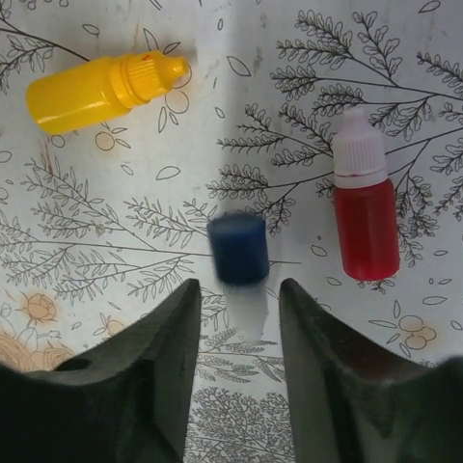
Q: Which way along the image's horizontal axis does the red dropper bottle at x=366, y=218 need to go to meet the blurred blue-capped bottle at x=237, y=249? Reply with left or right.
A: left
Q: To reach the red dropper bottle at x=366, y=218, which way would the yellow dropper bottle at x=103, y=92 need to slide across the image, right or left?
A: right
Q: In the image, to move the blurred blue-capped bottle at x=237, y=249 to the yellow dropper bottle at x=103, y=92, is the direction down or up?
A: up
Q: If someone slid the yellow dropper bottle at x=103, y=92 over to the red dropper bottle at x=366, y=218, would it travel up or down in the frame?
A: down
